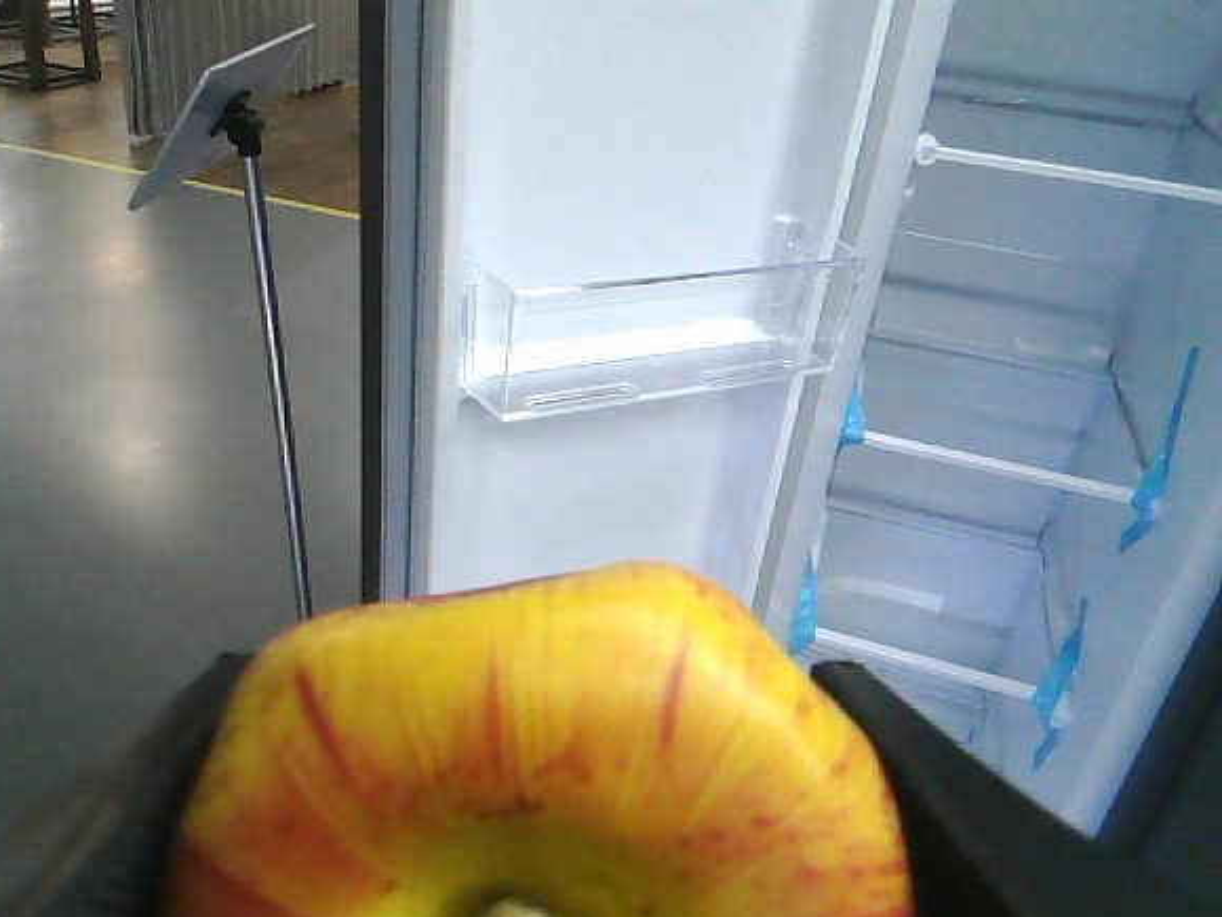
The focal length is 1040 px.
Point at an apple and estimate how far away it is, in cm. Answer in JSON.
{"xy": [569, 791], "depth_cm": 8.3}
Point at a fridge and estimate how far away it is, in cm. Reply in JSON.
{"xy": [816, 304], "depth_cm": 75.4}
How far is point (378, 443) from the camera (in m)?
0.713
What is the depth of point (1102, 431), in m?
1.244
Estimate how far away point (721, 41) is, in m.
0.675
